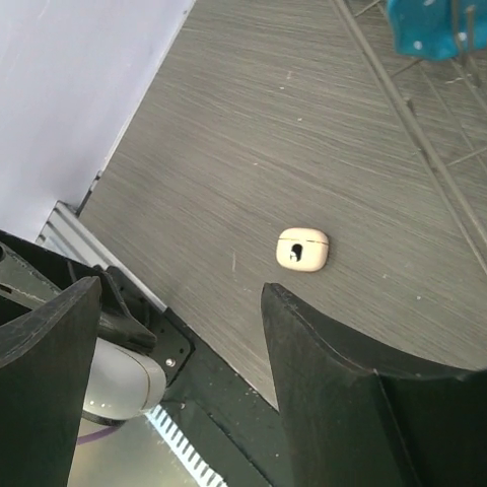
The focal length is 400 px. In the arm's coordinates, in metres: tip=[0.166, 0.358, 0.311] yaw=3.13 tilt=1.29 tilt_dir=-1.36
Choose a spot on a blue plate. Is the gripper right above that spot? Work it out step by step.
Blue plate: pixel (421, 22)
Where the gripper would land: (376, 344)
Gap right in the picture ≈ 0.093 m
Gap up in the picture ≈ 0.219 m
Picture right, in the arm's axes = (cos(yaw), sin(yaw)) = (cos(3.13), sin(3.13)) = (-1.000, 0.012)
Picture up, in the arm's axes = (-sin(yaw), cos(yaw)) = (-0.012, -1.000)
Move = gap right × picture right + gap up × picture up = 0.093 × (-1.000, 0.012) + 0.219 × (-0.012, -1.000) = (-0.096, -0.218) m
New position = tip + move = (0.166, 0.358) + (-0.096, -0.218) = (0.070, 0.140) m
Distance to move = √((-0.096)² + (-0.218)²) = 0.238 m
Lined up (within 0.02 m)? 0.238 ≥ 0.02, so no
